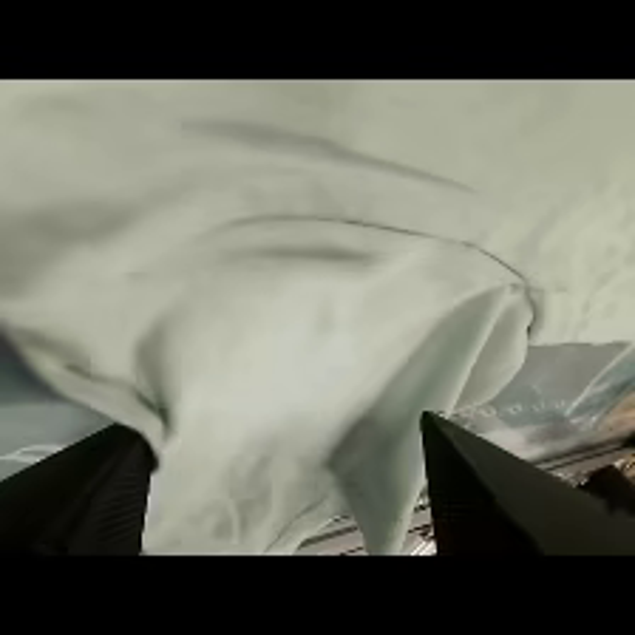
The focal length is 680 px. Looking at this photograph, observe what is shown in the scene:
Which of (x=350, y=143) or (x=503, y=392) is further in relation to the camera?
(x=503, y=392)

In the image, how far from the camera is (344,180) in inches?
6.70

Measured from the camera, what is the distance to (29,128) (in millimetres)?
125

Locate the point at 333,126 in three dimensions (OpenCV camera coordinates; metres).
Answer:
(0.009, -0.046, 0.156)

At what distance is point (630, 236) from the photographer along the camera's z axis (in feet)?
0.937

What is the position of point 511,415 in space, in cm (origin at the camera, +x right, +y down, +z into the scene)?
(11.8, 4.7, 37.2)

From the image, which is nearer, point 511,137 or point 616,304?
point 511,137

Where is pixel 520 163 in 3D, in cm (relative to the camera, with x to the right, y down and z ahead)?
(6.7, -4.9, 20.3)

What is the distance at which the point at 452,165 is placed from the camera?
0.187 meters

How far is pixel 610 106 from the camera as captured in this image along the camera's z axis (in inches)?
8.19

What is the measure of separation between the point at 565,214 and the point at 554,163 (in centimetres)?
3.3

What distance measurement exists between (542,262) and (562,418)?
0.207 m

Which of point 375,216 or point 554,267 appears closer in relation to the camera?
point 375,216

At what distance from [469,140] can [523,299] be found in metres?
0.108

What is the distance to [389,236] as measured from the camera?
0.639 ft

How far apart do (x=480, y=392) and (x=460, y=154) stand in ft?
0.534

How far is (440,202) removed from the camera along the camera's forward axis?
19.6 centimetres

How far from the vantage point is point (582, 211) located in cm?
24.6

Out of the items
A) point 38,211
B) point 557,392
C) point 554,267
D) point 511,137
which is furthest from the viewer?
point 557,392

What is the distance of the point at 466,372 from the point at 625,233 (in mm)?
87

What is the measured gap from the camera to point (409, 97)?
161 millimetres

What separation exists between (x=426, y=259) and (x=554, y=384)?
19.6 cm

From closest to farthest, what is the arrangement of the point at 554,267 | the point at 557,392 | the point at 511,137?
the point at 511,137, the point at 554,267, the point at 557,392
